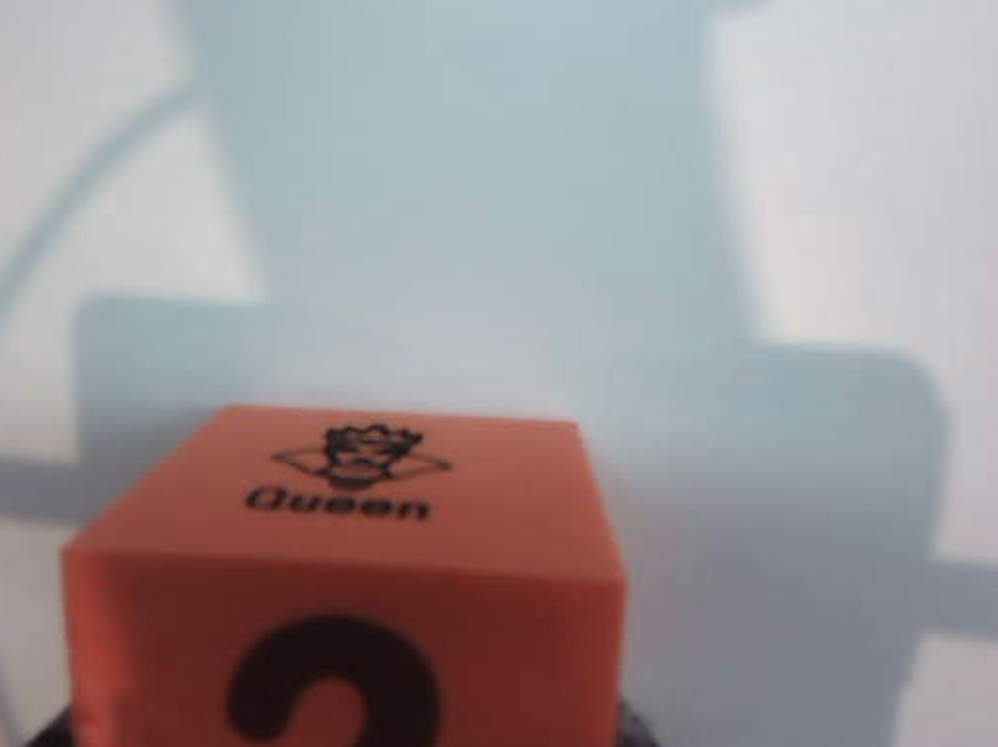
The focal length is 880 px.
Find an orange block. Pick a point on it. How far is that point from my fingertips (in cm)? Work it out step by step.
Where the fingertips would meet: pixel (354, 679), depth ~ 9.6 cm
Orange block: pixel (355, 609), depth ~ 7.6 cm
Ahead = object depth - fingertip depth = 7.6 - 9.6 = -2.0 cm
Right of the fingertips ~ 0.2 cm
Down from the fingertips ~ -1.3 cm
Total distance = sqrt(ahead**2 + right**2 + down**2) = sqrt((-2.0)**2 + 0.2**2 + (-1.3)**2) = 2.4 cm
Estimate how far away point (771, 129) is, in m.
0.116
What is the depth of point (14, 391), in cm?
14.3
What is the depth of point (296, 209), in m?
0.129
